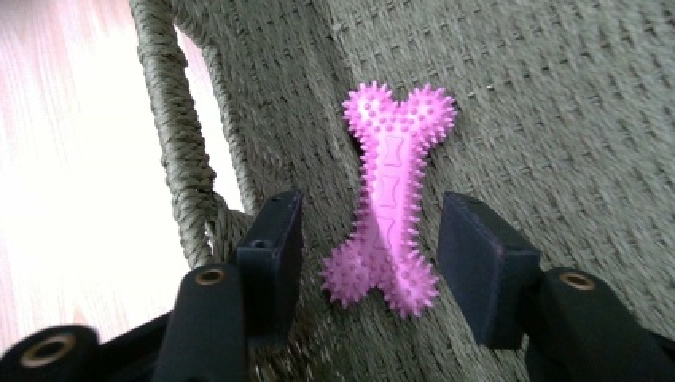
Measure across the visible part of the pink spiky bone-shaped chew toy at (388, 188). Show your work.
True span ≈ 9.4 cm
Endpoints: (379, 287), (397, 102)
Span in the image = √((397 - 379)² + (287 - 102)²) = 186 px
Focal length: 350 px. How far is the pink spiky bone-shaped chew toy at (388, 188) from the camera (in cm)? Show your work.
Distance = focal length × true span / span in the image = 350 × 9.4 / 186 = 17.7 cm
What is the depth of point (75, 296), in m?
0.237
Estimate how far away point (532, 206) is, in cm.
18.4
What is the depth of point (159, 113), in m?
0.099
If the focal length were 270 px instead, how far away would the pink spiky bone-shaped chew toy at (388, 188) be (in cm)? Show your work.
Distance = focal length × true span / span in the image = 270 × 9.4 / 186 = 13.6 cm
